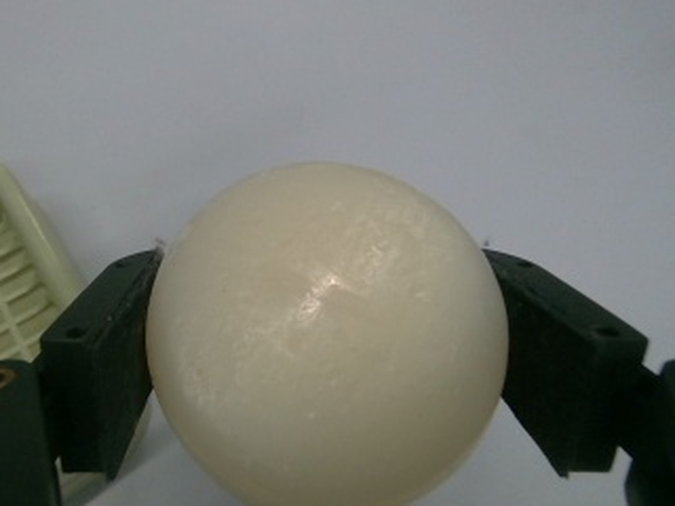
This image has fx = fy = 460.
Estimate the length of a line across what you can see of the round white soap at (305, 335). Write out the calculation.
Physical span ≈ 6.0 cm
Opposite edges: (148, 335), (505, 335)
Span in the image = 505 - 148 = 357 px
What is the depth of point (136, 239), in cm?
19.0
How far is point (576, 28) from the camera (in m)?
0.271
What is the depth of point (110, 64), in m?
0.244
